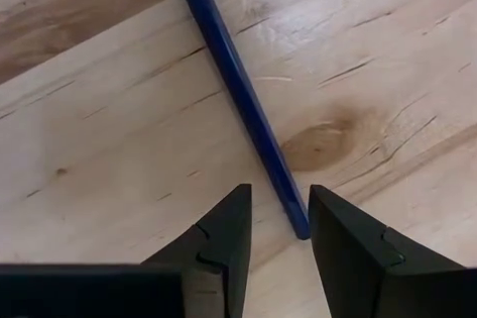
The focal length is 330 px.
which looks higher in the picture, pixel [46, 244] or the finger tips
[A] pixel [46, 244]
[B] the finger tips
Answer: [B] the finger tips
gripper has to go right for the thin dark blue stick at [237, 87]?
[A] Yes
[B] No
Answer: [B] No
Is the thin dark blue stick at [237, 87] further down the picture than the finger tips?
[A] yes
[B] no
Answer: [B] no
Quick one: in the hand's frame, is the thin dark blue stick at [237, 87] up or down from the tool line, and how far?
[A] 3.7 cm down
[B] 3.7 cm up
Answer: [B] 3.7 cm up
